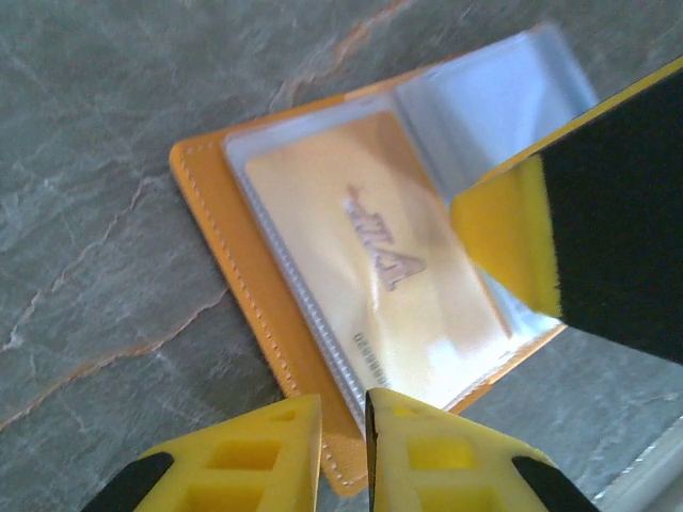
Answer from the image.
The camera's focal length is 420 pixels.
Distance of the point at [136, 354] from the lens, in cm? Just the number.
10.5
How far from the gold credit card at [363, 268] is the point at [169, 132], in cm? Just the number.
6.7
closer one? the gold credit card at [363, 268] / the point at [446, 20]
gold credit card at [363, 268]
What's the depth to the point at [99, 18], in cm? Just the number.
11.8
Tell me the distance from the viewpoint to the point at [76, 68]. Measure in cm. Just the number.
11.4
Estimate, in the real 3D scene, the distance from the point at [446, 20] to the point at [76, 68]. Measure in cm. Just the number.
13.0
